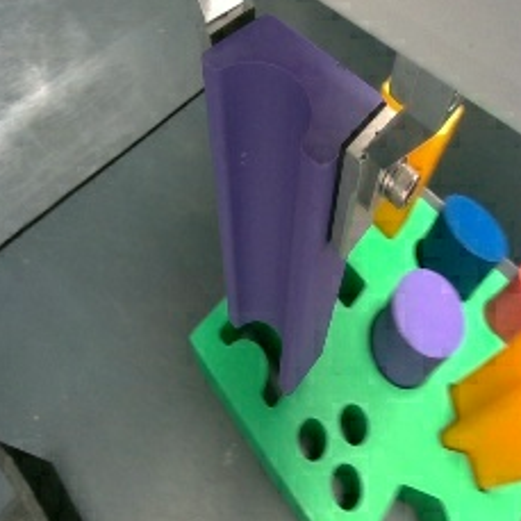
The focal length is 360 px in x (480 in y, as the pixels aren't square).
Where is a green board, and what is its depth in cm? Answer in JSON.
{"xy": [328, 476], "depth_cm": 24.1}
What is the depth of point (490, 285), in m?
0.311
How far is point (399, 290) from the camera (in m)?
0.247
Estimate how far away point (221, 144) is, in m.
0.160
